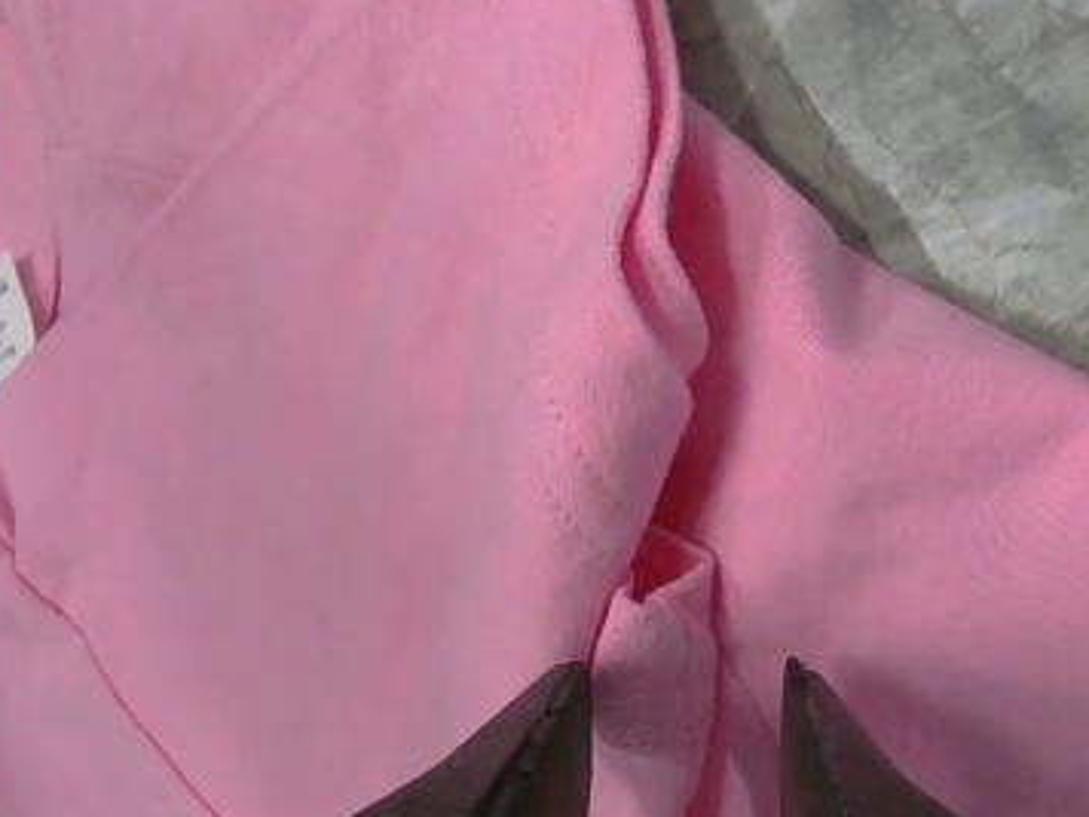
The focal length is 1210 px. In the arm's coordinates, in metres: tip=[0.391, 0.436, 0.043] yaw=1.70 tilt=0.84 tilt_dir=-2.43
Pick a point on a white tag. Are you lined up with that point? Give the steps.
White tag: pixel (4, 319)
Spot straight below the gripper: (709, 680)
Gap right in the picture ≈ -0.174 m
Gap up in the picture ≈ 0.045 m
Picture right, in the arm's axes = (cos(yaw), sin(yaw)) = (cos(1.70), sin(1.70)) = (-0.129, 0.992)
Picture up, in the arm's axes = (-sin(yaw), cos(yaw)) = (-0.992, -0.129)
Move = gap right × picture right + gap up × picture up = -0.174 × (-0.129, 0.992) + 0.045 × (-0.992, -0.129) = (-0.022, -0.178) m
New position = tip + move = (0.391, 0.436) + (-0.022, -0.178) = (0.369, 0.258) m
Length of the move = √((-0.022)² + (-0.178)²) = 0.179 m
Lined up (within 0.02 m)? 0.179 ≥ 0.02, so no
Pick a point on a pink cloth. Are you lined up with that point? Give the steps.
Pink cloth: pixel (451, 374)
Spot straight below the gripper: (709, 680)
Gap right in the picture ≈ -0.045 m
Gap up in the picture ≈ 0.038 m
Picture right, in the arm's axes = (cos(yaw), sin(yaw)) = (cos(1.70), sin(1.70)) = (-0.129, 0.992)
Picture up, in the arm's axes = (-sin(yaw), cos(yaw)) = (-0.992, -0.129)
Move = gap right × picture right + gap up × picture up = -0.045 × (-0.129, 0.992) + 0.038 × (-0.992, -0.129) = (-0.032, -0.050) m
New position = tip + move = (0.391, 0.436) + (-0.032, -0.050) = (0.359, 0.386) m
Length of the move = √((-0.032)² + (-0.050)²) = 0.059 m
Lined up (within 0.02 m)? 0.059 ≥ 0.02, so no
